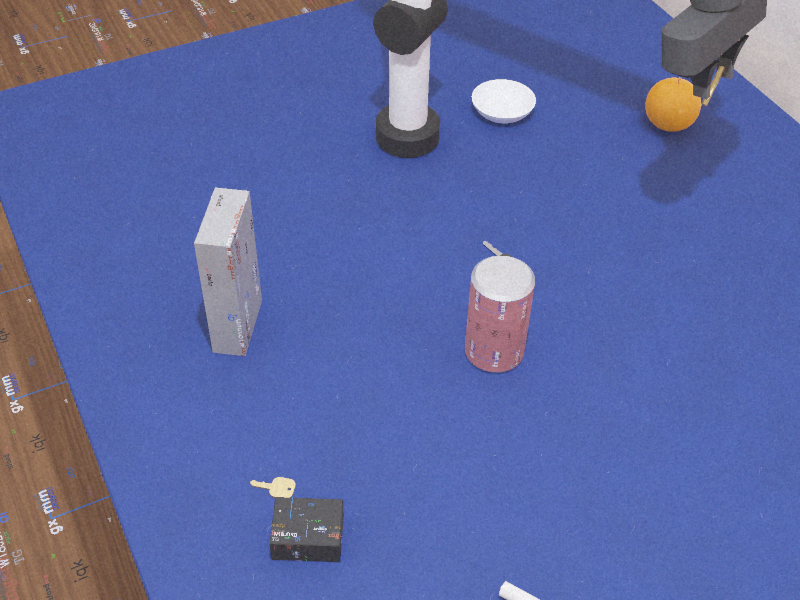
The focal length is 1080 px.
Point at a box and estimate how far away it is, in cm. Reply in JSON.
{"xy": [229, 270], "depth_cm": 109.4}
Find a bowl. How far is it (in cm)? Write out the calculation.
Position in the image: (503, 100)
Endpoints: (472, 101), (535, 101)
Size in pixels = 535 − 472 = 63 px
True size ≈ 8.7 cm
Distance = focal length × true size ÷ size in pixels = 1080 × 8.7 ÷ 63 = 149.1 cm
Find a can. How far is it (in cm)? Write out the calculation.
Position in the image: (498, 313)
Endpoints: (468, 310), (529, 317)
Size in pixels = √((529 − 468)² + (317 − 310)²) = 61 px
True size ≈ 6.3 cm
Distance = focal length × true size ÷ size in pixels = 1080 × 6.3 ÷ 61 = 111.5 cm
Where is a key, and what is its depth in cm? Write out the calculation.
Position in the image: (277, 487)
Endpoints: (257, 487), (294, 487)
Size in pixels = 294 − 257 = 37 px
True size ≈ 3.7 cm
Distance = focal length × true size ÷ size in pixels = 1080 × 3.7 ÷ 37 = 108.0 cm
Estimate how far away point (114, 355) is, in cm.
119.1
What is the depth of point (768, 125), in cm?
148.9
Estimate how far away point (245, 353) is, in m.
1.190
